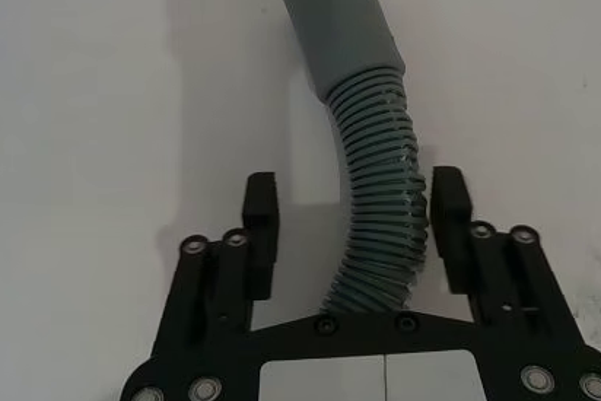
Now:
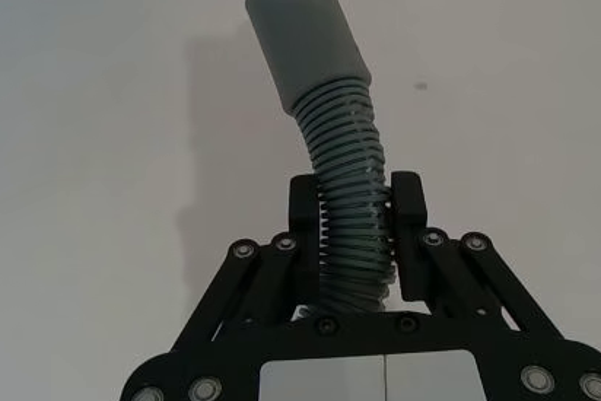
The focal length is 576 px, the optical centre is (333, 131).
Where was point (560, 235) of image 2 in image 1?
[559, 28]
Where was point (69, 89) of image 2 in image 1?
out of view
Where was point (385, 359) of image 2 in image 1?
on the gripper
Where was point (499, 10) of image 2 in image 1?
out of view
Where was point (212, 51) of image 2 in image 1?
out of view
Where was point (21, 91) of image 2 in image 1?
out of view
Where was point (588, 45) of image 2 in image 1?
out of view
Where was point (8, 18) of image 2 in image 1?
out of view
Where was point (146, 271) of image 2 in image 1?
out of view
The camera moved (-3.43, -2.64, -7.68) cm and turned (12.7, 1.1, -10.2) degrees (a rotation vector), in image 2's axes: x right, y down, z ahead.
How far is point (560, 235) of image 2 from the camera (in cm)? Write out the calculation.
In image 1: (559, 28)
Lens distortion: small
With the camera's turn undone = (559, 28) rotated by (-12.7, -1.1, 10.2) degrees = (548, 196)
Parallax in y = 196 - 235 = -39 px
Pixels from centre = 196 - 131 = 65 px
Depth = (focal length * move down - pixels from centre * move ahead) / parallax = (576 * (-2.64) - 65 * (-7.68)) / (-39) = (-1520.64 - (-499.2)) / (-39) = -1021.44 / (-39) = 26.2 cm
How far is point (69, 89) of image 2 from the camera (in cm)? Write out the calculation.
In image 1: out of view, so can't triangulate
Depth ~ 26.3 cm
